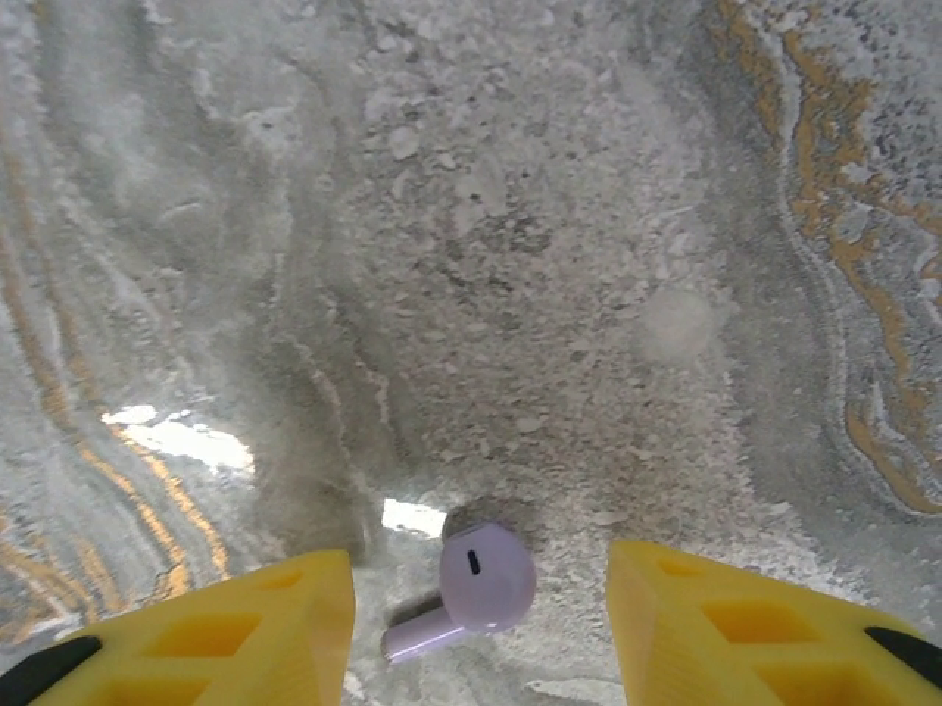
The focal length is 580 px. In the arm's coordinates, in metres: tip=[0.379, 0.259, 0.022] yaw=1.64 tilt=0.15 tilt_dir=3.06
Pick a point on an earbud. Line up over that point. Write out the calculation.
Earbud: at (486, 569)
Going straight down, the gripper lands at: (479, 562)
Error right in the image ≈ 0.001 m
Error up in the image ≈ -0.001 m
Image right, in the arm's axes = (cos(yaw), sin(yaw)) = (cos(1.64), sin(1.64)) = (-0.069, 0.998)
Image up, in the arm's axes = (-sin(yaw), cos(yaw)) = (-0.998, -0.069)
Move = error right × image right + error up × image up = 0.001 × (-0.069, 0.998) + (-0.001) × (-0.998, -0.069) = (0.001, 0.001) m
Goal = tip + move = (0.379, 0.259) + (0.001, 0.001) = (0.380, 0.260) m
Distance to move = √(0.001² + 0.001²) = 0.001 m
Lined up before the move (within 0.02 m)? 0.001 < 0.02, so yes
